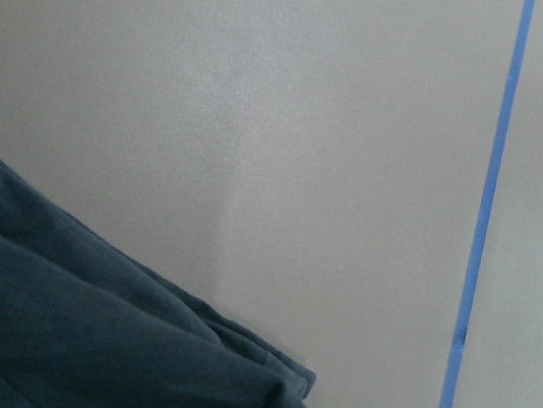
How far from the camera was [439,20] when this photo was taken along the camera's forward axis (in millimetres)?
320

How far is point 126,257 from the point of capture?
210mm

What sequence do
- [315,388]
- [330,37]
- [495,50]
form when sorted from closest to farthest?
[315,388], [330,37], [495,50]

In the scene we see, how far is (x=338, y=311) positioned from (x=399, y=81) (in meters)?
0.148

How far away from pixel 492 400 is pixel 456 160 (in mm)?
159

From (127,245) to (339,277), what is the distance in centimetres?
11.8

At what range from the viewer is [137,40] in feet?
0.726

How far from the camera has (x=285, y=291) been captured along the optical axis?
0.246 metres

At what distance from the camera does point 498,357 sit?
0.317 meters

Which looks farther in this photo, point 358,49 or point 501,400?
point 501,400

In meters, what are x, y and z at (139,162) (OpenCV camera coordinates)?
(-0.061, -0.019, 0.216)

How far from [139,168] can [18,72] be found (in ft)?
0.206

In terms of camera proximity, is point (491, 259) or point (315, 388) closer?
point (315, 388)

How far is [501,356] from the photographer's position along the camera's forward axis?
12.51 inches

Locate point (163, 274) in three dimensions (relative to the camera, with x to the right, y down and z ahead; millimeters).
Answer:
(-50, 33, 217)

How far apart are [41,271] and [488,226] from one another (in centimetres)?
27.7

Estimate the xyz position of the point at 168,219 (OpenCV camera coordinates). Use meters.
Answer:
(-0.049, 0.007, 0.220)

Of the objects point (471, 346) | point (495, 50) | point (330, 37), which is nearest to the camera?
point (330, 37)

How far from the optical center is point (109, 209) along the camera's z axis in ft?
0.681

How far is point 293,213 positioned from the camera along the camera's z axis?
9.97 inches

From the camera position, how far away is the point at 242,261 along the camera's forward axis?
236mm

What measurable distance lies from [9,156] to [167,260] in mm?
80
